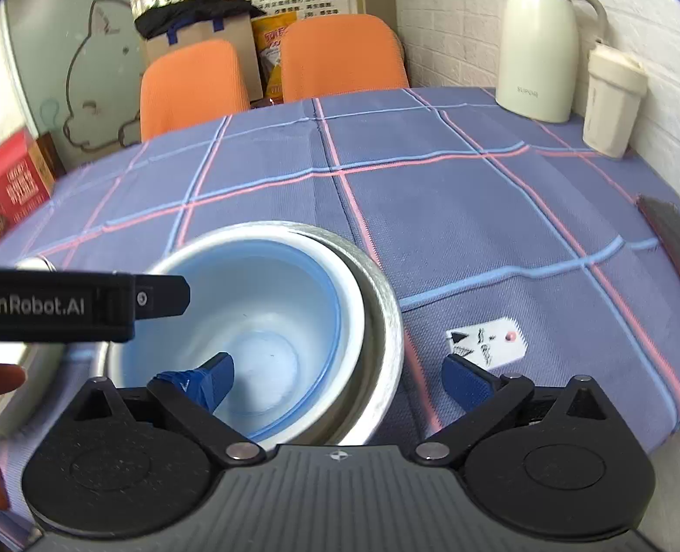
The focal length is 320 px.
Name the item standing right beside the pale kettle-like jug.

A white lidded cup

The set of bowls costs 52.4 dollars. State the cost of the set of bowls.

52.4 dollars

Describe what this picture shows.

A robot gripper reaches over a table with a blue checked cloth, where nested bowls sit near a small white tag, with a pale jug, a cup and orange chairs further back.

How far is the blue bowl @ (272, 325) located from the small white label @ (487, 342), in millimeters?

Around 113 millimetres

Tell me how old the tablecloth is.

Can't tell from the photo

